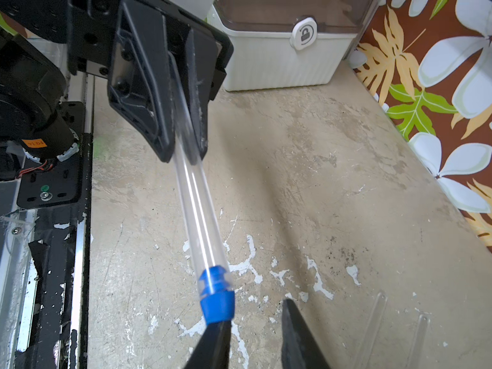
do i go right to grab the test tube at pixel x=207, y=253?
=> No
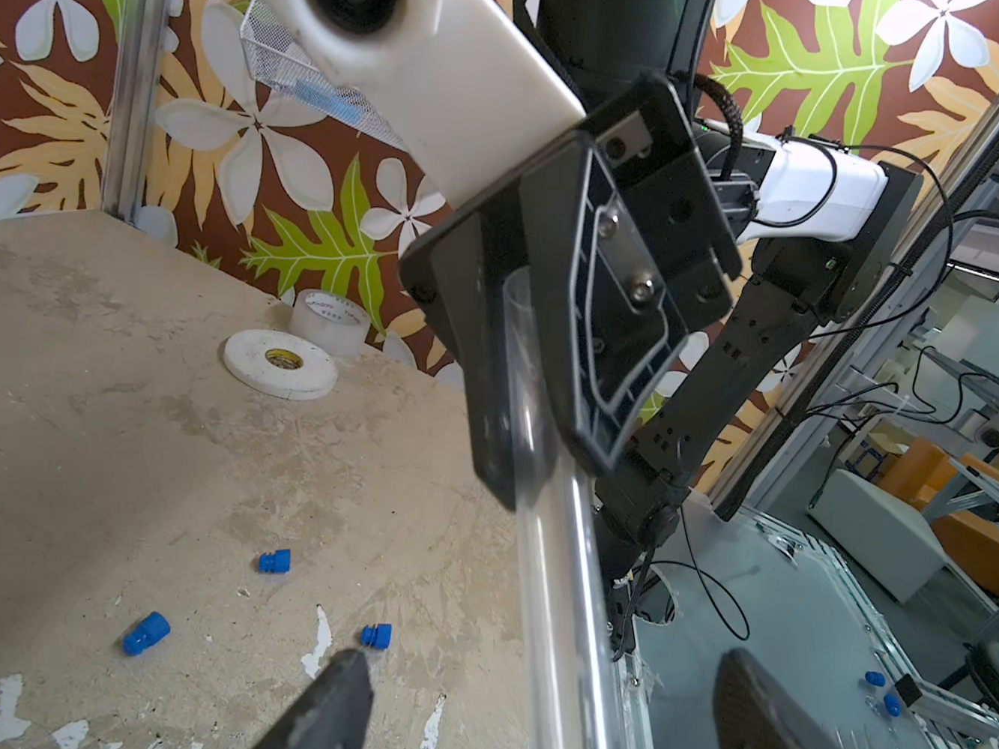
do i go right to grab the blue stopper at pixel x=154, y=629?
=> No
